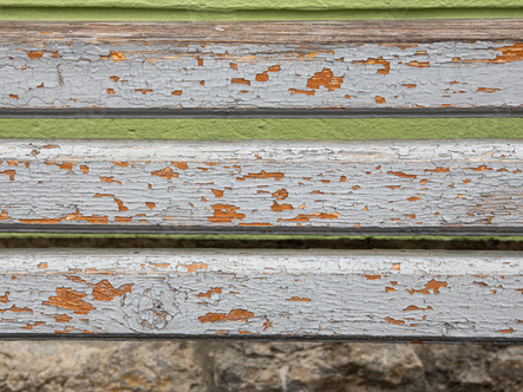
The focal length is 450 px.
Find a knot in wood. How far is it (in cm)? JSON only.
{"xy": [149, 307], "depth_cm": 30.2}
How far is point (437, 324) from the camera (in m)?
0.299
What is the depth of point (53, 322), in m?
0.305
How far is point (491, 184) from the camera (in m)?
0.284
